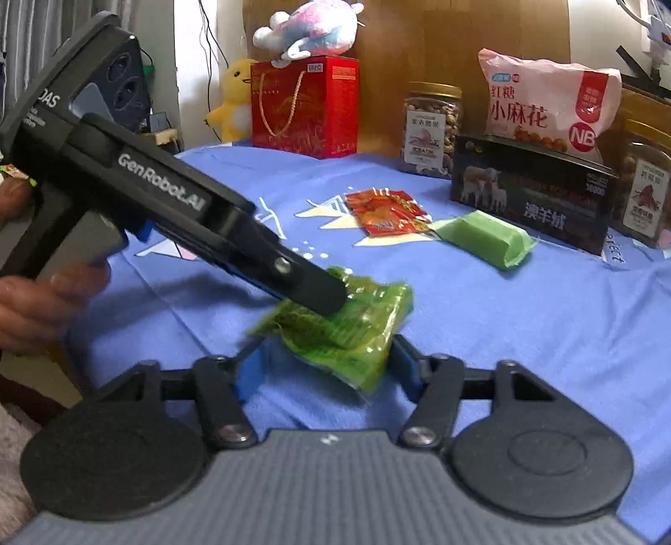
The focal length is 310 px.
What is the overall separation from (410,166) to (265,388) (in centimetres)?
43.8

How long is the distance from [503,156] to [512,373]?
296 millimetres

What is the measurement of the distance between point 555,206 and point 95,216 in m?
0.373

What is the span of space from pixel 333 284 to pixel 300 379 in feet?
0.161

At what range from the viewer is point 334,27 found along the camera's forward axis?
0.419 meters

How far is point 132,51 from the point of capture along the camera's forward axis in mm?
105

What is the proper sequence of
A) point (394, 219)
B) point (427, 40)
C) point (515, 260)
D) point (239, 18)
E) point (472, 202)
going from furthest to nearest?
point (239, 18), point (427, 40), point (472, 202), point (394, 219), point (515, 260)

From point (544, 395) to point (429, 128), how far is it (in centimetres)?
45.3

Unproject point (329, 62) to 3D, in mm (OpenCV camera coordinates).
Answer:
(6, -348, 446)

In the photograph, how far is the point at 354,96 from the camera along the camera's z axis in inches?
20.81

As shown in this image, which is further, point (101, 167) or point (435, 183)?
point (435, 183)

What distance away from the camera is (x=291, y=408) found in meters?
0.130

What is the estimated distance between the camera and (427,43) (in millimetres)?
431

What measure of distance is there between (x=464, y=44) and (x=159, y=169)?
1.787 feet

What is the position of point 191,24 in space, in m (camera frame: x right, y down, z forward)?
(-0.387, -0.694, 0.623)

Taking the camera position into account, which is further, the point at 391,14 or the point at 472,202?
the point at 391,14

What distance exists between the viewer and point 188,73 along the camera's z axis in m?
0.698

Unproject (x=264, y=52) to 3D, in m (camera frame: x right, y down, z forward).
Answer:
(-0.139, -0.487, 0.573)

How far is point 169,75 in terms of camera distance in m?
0.687

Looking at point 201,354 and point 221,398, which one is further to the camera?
point 201,354

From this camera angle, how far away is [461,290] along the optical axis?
197 millimetres

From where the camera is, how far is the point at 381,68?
0.511 metres

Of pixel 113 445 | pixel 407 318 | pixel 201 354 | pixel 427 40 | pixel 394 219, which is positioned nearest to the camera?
pixel 113 445
